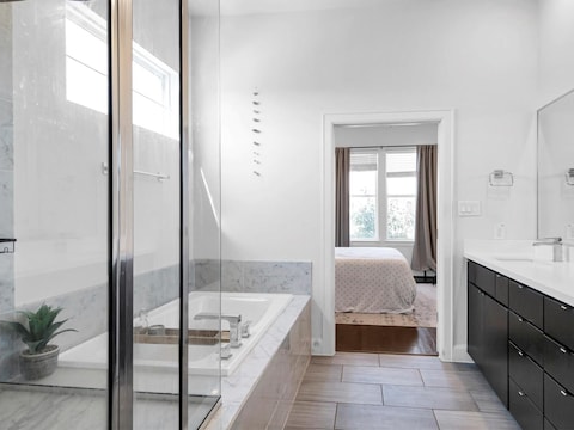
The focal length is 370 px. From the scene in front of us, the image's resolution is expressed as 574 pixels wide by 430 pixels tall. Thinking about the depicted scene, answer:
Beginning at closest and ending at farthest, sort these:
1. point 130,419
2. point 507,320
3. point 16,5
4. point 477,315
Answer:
point 130,419, point 16,5, point 507,320, point 477,315

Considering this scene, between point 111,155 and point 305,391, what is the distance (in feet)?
6.71

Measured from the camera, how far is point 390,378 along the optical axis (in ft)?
8.43

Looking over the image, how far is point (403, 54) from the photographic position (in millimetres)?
2936

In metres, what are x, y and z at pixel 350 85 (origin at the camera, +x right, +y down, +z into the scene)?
(0.53, -1.07, 3.03)

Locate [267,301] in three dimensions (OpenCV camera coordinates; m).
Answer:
(-0.14, 0.67, 2.92)

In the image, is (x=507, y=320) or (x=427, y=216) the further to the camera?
(x=427, y=216)

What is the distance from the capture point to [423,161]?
6.15m

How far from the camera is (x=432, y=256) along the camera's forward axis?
19.9 ft

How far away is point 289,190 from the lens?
316 centimetres

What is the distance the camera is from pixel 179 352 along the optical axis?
133 centimetres

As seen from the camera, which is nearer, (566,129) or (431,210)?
(566,129)

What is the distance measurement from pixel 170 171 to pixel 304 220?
6.30 ft

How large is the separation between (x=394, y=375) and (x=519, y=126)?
2139mm

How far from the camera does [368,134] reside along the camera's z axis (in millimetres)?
6449

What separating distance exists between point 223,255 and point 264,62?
1682mm

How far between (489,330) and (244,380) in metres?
1.64

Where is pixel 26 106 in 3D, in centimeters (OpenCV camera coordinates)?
(-81, -34, 126)

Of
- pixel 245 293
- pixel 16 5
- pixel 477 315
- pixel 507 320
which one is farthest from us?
pixel 245 293

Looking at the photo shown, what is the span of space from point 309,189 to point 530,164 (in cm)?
177

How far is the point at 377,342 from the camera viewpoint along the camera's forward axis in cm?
326

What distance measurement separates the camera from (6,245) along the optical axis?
1.31 m

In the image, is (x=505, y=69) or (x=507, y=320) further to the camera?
(x=505, y=69)
